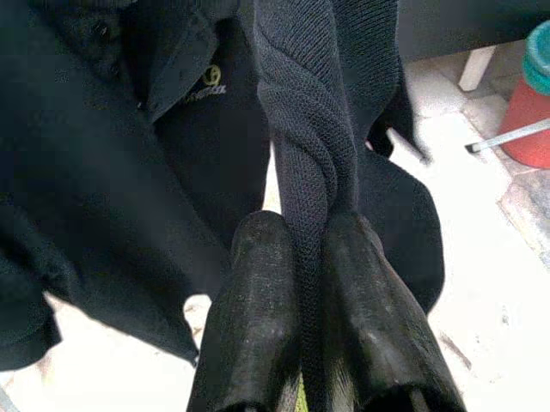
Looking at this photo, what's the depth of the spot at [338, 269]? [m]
Approx. 0.068 meters

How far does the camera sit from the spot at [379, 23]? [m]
Approx. 0.108 meters

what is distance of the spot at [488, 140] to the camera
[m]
Approx. 0.968 meters

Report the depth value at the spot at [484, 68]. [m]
Approx. 1.049 meters

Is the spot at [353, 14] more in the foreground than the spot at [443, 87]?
Yes

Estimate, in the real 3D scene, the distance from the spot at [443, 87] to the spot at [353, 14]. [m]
Approx. 1.191 meters

